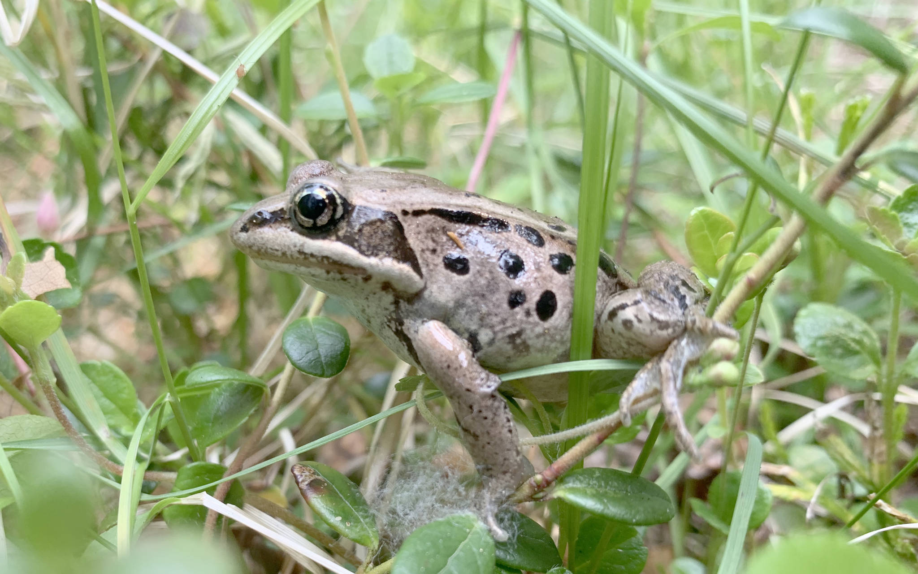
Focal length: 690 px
What distance separates the broad green leaf at (847, 32) from the camera?
3.3 inches

